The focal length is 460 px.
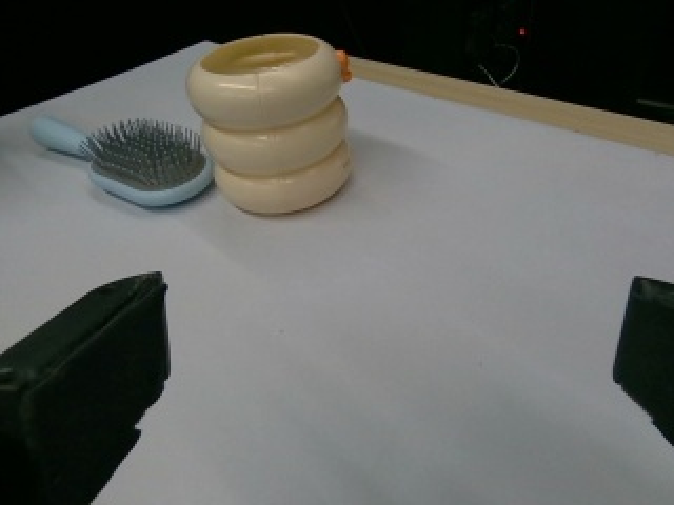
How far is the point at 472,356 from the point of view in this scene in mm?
221

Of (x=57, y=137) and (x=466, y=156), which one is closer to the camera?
(x=466, y=156)

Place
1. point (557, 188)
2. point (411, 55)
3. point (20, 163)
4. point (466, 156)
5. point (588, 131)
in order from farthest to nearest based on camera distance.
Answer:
point (411, 55) → point (20, 163) → point (588, 131) → point (466, 156) → point (557, 188)

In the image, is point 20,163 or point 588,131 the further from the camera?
point 20,163

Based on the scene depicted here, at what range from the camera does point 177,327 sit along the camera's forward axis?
26.0 centimetres

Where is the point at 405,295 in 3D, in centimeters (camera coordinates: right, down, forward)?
(3.8, 2.4, 25.6)

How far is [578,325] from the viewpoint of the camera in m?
0.23

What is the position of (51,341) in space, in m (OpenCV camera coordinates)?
(-0.041, 0.013, 0.066)

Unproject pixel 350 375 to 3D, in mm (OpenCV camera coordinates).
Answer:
(7, 60, 222)

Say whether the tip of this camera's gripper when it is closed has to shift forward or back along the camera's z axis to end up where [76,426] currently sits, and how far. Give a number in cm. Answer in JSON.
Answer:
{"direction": "back", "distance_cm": 4.8}

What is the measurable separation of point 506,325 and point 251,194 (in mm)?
183

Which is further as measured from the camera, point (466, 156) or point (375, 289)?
point (466, 156)

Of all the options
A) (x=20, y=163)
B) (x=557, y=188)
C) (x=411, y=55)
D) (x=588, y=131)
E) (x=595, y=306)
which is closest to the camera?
(x=595, y=306)

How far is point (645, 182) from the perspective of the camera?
30.9 centimetres

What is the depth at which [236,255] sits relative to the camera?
0.986 ft

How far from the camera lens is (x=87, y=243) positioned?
33.1cm

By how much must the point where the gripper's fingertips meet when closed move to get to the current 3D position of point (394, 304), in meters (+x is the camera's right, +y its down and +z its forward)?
(0.021, 0.022, 0.141)

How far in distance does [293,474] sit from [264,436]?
23 mm

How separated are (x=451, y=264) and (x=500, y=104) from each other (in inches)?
10.79

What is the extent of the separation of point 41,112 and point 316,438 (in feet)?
1.76

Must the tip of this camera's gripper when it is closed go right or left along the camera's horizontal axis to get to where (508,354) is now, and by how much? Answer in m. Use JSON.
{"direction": "right", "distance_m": 0.072}

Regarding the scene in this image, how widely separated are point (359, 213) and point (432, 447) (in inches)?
6.75

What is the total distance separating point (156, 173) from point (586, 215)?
30.3cm

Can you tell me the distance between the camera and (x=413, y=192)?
1.089ft

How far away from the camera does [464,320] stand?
0.783 feet

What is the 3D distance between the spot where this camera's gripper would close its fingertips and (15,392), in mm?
76

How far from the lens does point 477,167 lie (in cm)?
34.7
